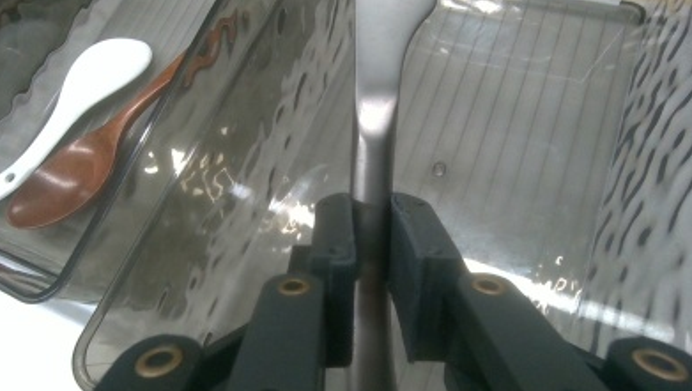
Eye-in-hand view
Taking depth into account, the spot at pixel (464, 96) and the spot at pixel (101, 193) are 20.8 cm apart.
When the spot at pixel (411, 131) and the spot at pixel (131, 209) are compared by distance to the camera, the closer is the spot at pixel (131, 209).
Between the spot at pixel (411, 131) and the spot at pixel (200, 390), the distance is 17.3 cm.
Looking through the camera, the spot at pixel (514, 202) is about 18.7 cm away.
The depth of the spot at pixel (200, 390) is 5.5 cm.
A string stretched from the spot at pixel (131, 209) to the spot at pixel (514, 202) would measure 16.7 cm.
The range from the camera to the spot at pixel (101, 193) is 21.2 cm.
